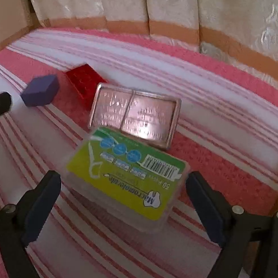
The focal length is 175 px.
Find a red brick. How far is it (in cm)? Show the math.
Location: (84, 80)
Opposite edges: (76, 91), (101, 76)
Size in the image = sqrt((101 - 76)^2 + (91 - 76)^2) = 29 px
True size: about 3.0 cm
Depth = focal length * true size / size in the image = 175 * 3.0 / 29 = 18.1 cm
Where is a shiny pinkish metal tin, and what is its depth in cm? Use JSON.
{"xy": [135, 116], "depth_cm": 13.0}
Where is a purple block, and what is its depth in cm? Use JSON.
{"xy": [41, 90], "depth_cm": 17.7}
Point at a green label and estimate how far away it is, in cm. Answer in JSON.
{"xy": [126, 170], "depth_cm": 10.0}
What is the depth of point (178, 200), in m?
0.109
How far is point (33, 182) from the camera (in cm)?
12.5
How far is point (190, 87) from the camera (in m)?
0.189
